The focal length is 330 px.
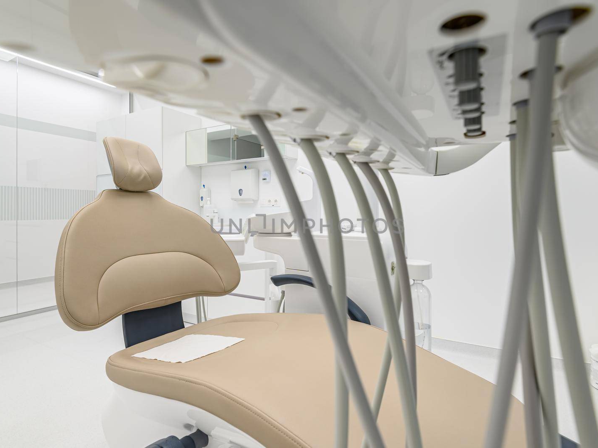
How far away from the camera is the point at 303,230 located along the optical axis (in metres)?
0.22

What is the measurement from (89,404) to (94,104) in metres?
3.57

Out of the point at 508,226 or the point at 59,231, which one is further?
the point at 59,231

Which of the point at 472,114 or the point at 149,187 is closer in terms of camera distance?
the point at 472,114

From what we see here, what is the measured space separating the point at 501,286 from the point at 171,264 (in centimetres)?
201

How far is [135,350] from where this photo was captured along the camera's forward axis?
0.99m

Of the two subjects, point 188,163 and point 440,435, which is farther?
point 188,163

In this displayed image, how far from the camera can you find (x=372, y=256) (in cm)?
37

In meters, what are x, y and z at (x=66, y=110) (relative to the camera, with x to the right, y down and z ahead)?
(-2.58, -1.26, 3.71)

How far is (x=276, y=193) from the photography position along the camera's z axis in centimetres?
329

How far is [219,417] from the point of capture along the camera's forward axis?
697 mm

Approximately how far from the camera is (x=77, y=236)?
0.97 m

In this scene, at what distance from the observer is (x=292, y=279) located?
4.93 feet

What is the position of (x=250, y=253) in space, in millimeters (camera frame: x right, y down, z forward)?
(-473, 283, 3230)

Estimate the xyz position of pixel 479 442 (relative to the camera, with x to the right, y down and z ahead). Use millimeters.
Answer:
(309, 375, 558)

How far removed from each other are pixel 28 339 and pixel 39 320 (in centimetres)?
55

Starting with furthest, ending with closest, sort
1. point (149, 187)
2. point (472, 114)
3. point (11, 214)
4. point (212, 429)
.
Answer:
point (11, 214), point (149, 187), point (212, 429), point (472, 114)

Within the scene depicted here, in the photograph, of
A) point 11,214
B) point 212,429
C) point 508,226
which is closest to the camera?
point 212,429

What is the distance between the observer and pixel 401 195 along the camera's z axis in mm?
2429

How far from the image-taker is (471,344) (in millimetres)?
2193

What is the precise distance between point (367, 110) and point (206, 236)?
1.20m

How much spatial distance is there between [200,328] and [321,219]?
1.09m

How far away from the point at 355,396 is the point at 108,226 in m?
1.07
